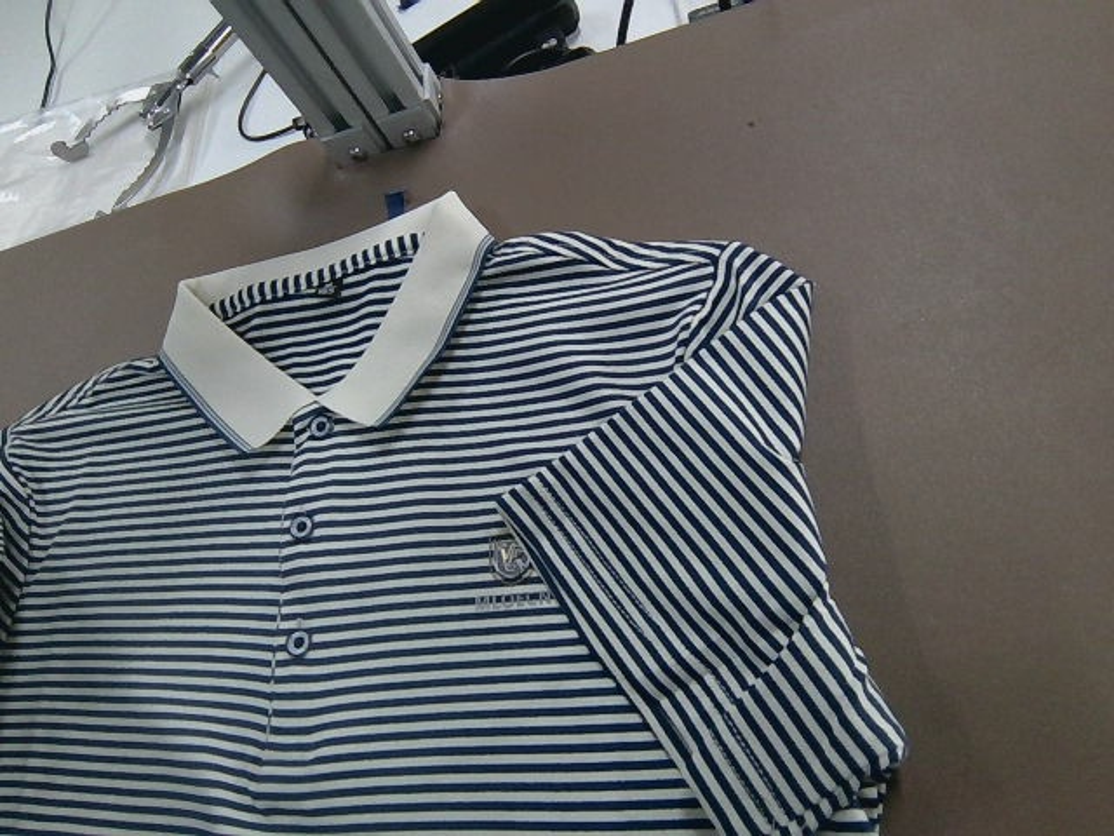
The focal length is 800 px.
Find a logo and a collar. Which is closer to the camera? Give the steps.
Logo: at (512, 566), depth ≈ 32.6 cm
Collar: at (246, 396), depth ≈ 39.9 cm
Depths: 32.6 < 39.9
Closer to the camera: logo
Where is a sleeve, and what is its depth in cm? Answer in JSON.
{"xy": [671, 535], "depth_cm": 30.6}
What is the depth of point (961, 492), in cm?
28.6
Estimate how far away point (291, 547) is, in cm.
35.8
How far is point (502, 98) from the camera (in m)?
0.436
